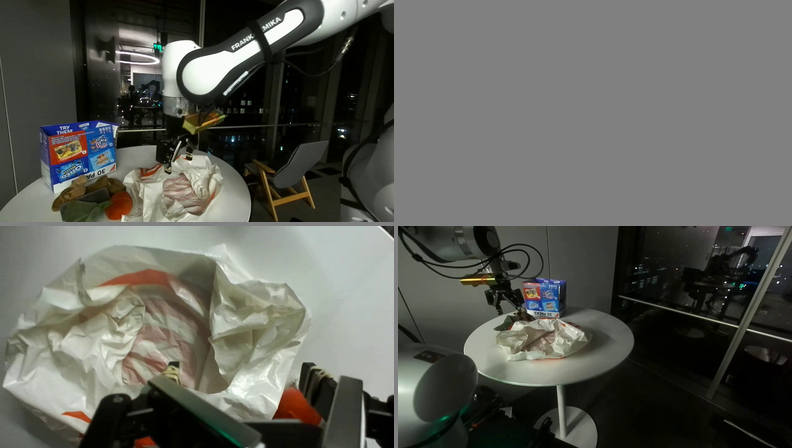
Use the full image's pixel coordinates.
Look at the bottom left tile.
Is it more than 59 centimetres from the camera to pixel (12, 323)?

No

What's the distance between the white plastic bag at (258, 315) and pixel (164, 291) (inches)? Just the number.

5.4

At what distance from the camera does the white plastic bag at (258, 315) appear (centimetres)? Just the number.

31.9

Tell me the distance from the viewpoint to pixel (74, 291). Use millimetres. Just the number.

287

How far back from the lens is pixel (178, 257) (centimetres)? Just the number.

27.8

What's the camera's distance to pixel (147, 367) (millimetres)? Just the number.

363

